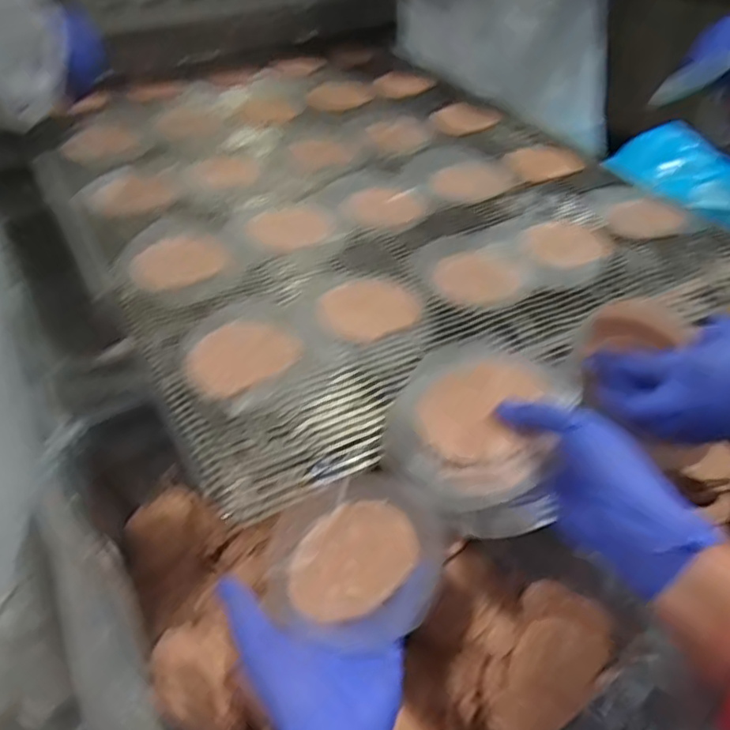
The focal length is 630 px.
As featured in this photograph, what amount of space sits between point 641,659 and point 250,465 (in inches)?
11.85

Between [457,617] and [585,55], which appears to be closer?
[457,617]

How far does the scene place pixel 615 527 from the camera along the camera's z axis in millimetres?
354

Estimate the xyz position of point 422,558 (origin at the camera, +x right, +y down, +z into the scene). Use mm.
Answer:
(36, 120, 393)

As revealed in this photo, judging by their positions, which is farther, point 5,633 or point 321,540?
point 5,633

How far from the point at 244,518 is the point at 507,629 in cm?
26.9

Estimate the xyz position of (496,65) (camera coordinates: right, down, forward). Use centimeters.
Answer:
(21.7, -49.3, 104.5)

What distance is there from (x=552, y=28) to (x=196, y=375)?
0.873 m

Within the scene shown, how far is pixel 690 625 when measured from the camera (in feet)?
1.080

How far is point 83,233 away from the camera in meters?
0.661

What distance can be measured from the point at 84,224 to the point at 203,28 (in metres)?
0.470

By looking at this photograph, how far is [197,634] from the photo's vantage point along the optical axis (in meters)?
0.480

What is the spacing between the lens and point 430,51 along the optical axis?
1060 mm

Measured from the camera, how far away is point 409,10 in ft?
3.359

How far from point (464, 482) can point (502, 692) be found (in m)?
0.223

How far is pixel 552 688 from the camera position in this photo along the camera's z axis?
0.510 meters

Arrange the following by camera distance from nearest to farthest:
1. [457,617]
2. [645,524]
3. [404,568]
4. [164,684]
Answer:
1. [645,524]
2. [404,568]
3. [164,684]
4. [457,617]

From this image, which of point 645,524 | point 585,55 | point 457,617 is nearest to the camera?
point 645,524

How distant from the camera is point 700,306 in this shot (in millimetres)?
601

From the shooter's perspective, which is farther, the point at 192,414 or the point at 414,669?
the point at 414,669

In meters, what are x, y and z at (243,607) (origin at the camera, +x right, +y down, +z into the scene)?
(-0.073, 0.145, 0.380)

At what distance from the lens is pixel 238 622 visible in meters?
0.372

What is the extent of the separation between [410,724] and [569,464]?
0.271 meters
